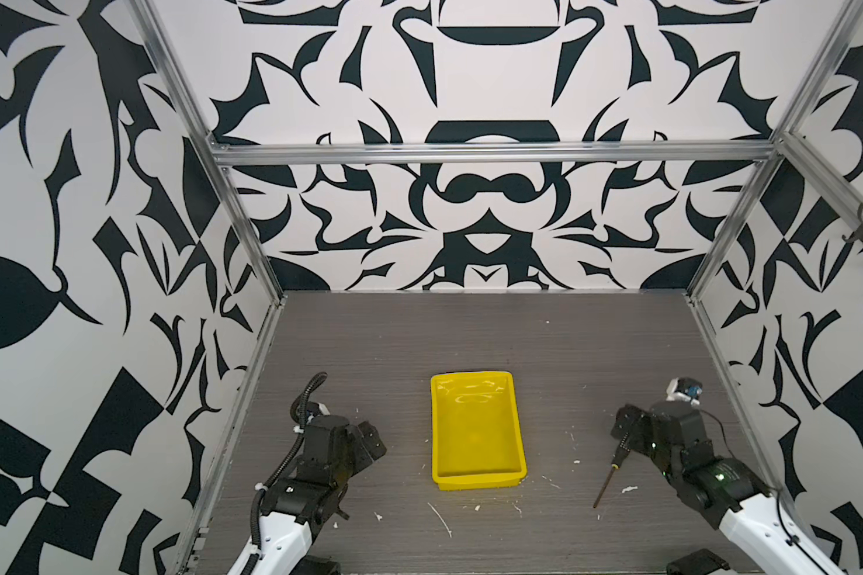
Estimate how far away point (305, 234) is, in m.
1.141
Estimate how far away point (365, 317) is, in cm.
124.5
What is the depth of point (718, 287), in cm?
121.7
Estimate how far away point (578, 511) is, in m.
0.864
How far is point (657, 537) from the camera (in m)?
0.829
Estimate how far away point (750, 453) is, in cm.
95.7
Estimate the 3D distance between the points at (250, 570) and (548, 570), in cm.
51.6
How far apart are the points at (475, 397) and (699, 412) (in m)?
0.525
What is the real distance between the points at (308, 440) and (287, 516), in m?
0.108
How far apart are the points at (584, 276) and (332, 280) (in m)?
0.712
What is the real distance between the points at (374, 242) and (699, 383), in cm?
83.0
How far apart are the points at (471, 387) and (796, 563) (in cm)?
66.8
